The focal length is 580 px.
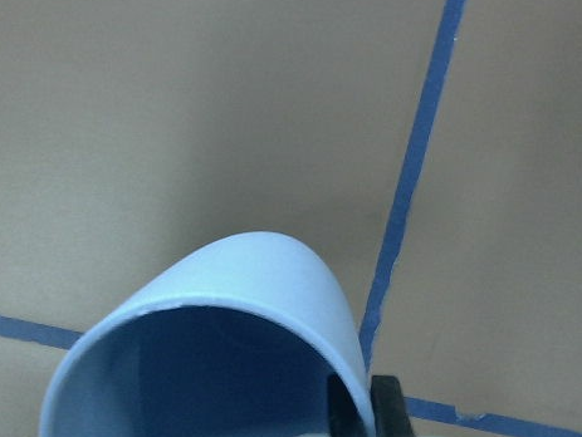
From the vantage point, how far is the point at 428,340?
0.955 feet

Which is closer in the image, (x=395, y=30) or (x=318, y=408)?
(x=318, y=408)

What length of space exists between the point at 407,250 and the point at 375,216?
0.024m

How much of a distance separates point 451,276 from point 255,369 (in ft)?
0.369

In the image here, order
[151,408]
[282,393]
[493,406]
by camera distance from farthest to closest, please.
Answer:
[493,406] > [282,393] > [151,408]

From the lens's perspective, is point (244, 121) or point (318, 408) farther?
point (244, 121)

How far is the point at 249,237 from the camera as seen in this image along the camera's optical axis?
0.223 metres

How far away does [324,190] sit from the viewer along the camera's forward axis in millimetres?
282

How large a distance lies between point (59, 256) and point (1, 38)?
0.105 metres

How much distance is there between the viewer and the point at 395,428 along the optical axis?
12.9 cm

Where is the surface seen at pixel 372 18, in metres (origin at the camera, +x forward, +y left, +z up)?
(0.274, -0.039, 0.096)

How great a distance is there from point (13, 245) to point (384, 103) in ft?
0.623

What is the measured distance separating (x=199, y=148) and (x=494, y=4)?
159 millimetres

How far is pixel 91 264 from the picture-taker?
28.5 centimetres

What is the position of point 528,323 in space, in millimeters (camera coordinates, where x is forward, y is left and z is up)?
(292, -121, -53)

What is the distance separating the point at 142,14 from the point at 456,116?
0.157 metres

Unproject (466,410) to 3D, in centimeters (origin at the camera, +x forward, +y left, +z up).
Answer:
(29.5, -9.0, -9.8)

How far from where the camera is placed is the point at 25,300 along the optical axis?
0.286 meters

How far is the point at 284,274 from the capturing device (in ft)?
0.564

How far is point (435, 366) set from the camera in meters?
0.293

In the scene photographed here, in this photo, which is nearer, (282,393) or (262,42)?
(282,393)

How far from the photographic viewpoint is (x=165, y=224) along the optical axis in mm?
283

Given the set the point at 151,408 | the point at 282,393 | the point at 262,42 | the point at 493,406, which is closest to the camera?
the point at 151,408
